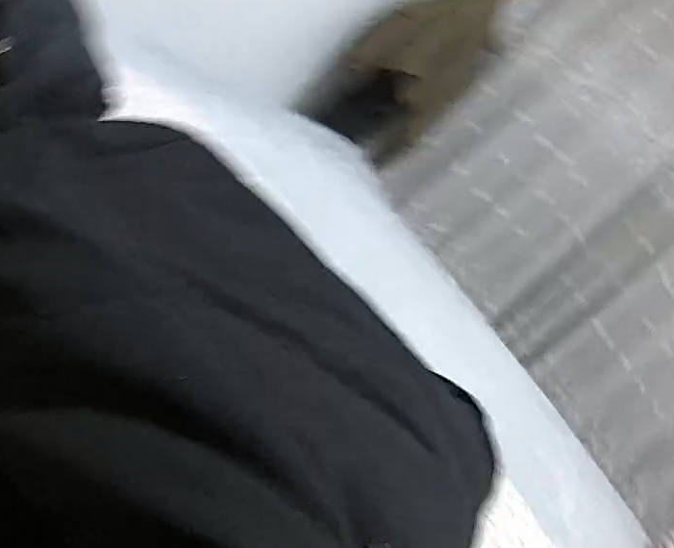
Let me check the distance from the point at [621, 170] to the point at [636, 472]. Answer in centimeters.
133.1 centimeters
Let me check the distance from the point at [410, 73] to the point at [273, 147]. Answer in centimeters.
128.3 centimeters
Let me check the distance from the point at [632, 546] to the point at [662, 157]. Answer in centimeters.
180.5 centimeters
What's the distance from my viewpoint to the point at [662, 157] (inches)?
91.3 inches
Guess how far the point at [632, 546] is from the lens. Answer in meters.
1.147 meters
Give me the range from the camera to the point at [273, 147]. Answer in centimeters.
121.2 centimeters
